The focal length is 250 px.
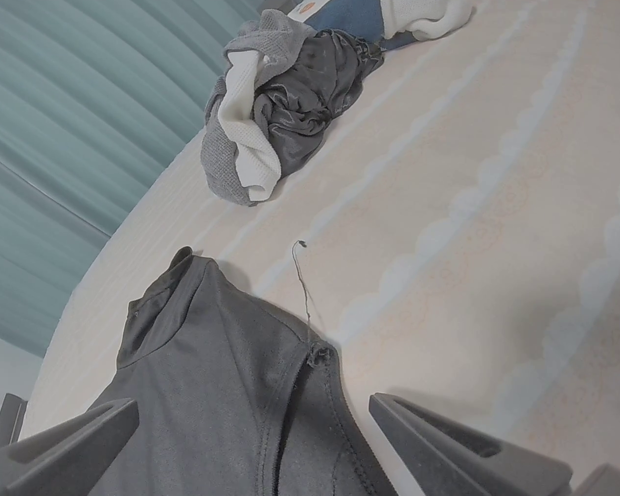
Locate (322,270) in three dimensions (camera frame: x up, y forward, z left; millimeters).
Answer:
(-14, 166, -8)

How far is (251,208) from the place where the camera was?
273 millimetres

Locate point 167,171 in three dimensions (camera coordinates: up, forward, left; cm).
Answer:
(35.1, 97.2, 60.1)

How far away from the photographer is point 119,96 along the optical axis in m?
0.996

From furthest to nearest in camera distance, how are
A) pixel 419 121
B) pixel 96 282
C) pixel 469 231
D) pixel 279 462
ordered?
pixel 96 282, pixel 419 121, pixel 469 231, pixel 279 462

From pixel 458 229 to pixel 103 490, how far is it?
0.359 meters

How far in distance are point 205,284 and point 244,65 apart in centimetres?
22.4

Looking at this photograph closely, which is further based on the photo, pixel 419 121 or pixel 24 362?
pixel 24 362

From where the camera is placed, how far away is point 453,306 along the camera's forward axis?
0.110 metres

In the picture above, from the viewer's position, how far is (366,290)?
14.0cm

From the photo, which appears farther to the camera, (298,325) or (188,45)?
(188,45)

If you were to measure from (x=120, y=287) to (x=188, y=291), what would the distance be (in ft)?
1.132

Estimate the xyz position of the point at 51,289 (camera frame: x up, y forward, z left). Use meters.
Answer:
(-0.260, 1.193, 1.826)

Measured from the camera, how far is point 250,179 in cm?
24.9

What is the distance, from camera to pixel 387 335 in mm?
119

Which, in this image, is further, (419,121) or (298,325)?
(419,121)

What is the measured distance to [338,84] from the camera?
0.934ft

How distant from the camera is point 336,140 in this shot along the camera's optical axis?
256 millimetres

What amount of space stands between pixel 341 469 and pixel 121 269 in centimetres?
64.4

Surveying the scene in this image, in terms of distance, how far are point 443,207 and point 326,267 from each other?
7.9 centimetres

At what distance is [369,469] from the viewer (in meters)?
0.082

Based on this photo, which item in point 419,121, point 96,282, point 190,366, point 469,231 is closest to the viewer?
point 469,231

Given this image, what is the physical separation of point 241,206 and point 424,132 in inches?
7.97
